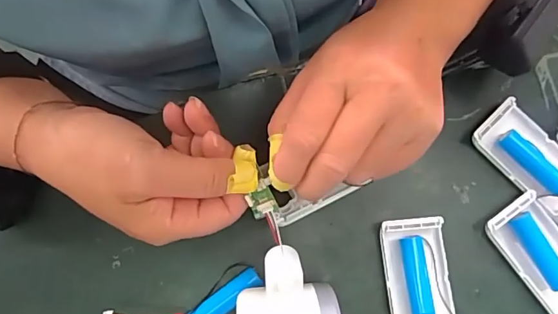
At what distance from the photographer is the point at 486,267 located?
304 mm

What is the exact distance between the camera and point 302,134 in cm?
21.7

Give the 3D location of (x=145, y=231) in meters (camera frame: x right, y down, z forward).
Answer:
(-0.069, 0.039, 0.231)

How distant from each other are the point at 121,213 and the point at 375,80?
0.141 metres

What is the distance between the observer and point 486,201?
12.20 inches

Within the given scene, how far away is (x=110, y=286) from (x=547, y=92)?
12.60 inches

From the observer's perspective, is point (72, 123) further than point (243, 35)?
No

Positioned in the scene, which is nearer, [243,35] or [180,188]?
[180,188]

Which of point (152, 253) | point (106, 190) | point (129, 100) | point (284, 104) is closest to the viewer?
point (106, 190)

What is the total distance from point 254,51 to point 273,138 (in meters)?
0.090

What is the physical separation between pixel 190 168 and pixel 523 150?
221mm

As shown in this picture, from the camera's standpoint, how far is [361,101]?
0.713 feet

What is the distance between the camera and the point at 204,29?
0.288 metres

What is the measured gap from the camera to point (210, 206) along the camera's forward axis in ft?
0.817

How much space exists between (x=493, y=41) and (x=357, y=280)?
0.170 m

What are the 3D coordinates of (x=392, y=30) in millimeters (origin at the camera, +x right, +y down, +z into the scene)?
(60, -67, 248)

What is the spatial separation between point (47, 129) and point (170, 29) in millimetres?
100

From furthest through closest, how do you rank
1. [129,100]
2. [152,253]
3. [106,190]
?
[129,100] > [152,253] > [106,190]

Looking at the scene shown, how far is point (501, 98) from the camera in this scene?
323mm

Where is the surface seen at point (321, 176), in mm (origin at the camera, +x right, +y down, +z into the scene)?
(20, 10, 223)

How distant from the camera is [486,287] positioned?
0.300 meters

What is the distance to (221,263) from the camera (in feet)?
0.946

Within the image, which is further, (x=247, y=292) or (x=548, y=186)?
(x=548, y=186)
